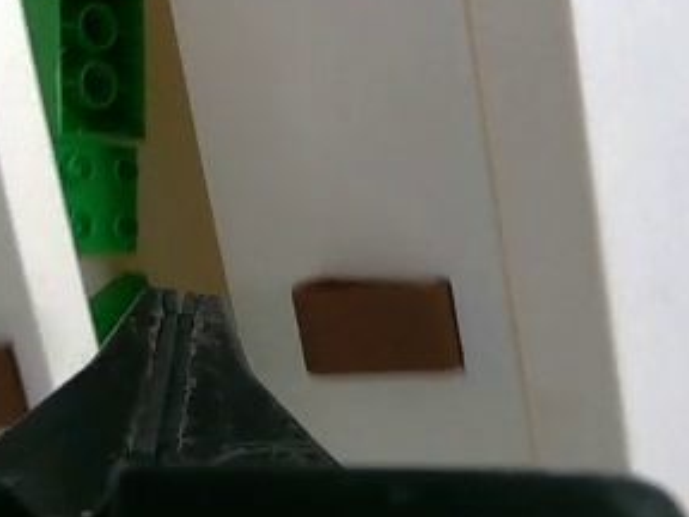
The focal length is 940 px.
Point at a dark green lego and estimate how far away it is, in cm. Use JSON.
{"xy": [99, 173], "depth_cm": 26.5}
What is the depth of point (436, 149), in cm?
18.5
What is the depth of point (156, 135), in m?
0.278
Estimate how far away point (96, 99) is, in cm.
26.1
